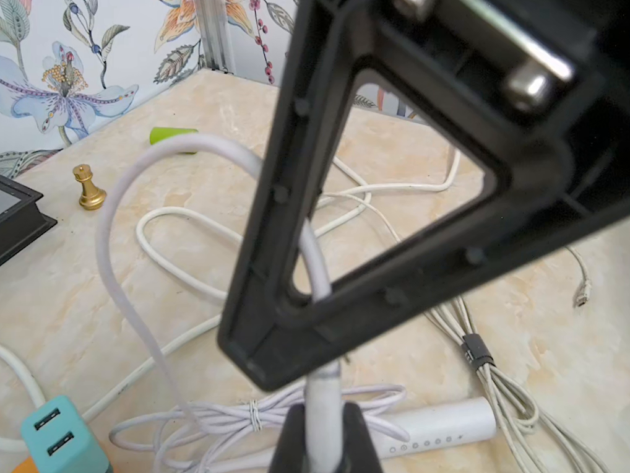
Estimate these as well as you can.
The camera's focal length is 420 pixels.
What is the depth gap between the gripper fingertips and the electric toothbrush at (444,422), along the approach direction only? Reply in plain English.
It's 11.9 centimetres.
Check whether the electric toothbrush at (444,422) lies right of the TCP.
yes
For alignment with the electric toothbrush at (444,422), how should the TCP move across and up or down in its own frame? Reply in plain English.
The gripper should go 7.9 centimetres right and 16.4 centimetres down.
